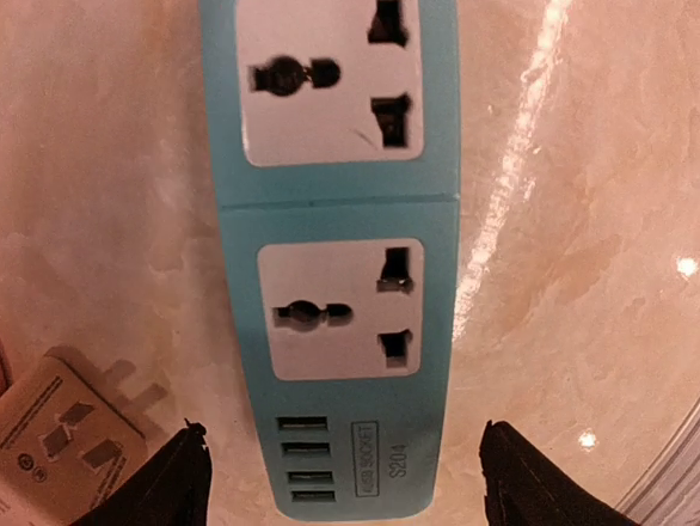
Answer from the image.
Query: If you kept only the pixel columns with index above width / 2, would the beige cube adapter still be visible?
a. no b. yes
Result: a. no
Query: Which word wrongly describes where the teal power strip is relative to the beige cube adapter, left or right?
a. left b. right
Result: a. left
